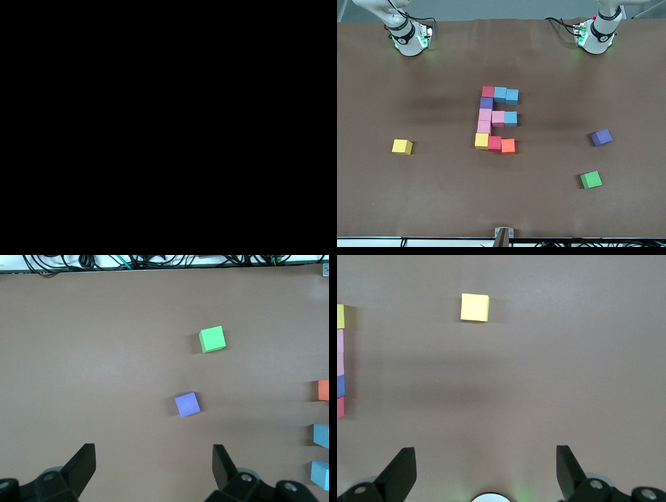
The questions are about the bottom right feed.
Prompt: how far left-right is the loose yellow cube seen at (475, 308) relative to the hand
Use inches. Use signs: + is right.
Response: -1.9

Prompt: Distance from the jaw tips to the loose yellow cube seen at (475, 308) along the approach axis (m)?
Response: 0.418

